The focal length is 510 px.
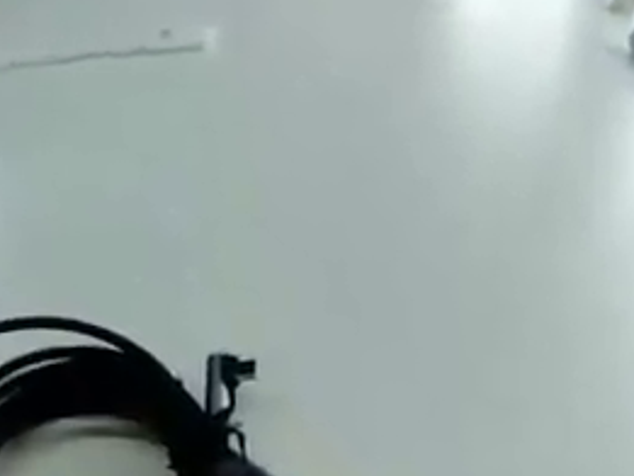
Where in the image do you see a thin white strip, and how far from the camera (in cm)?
(69, 61), 36.8 cm

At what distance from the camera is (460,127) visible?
0.33 m

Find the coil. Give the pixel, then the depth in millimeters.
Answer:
[66,465], 141 millimeters

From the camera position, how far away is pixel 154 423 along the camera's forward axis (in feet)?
0.50

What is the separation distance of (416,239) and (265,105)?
0.459ft

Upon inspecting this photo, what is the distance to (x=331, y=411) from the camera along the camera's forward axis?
17.0 centimetres

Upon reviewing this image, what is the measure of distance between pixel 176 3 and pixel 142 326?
0.41m

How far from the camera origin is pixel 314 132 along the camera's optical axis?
301mm

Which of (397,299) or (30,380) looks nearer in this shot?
(30,380)

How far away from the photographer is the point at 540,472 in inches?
6.29

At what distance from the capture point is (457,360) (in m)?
0.19

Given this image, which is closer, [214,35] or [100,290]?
[100,290]

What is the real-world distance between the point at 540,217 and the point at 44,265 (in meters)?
0.26

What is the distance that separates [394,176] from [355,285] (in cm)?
8.5

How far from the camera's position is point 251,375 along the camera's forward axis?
164 mm

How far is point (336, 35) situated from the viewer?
428mm

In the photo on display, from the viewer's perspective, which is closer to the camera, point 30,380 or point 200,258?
point 30,380

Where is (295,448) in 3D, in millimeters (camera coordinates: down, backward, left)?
(69, -159, 5)

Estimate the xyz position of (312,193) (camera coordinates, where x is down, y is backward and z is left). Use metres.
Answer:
(-0.022, -0.257, 0.002)
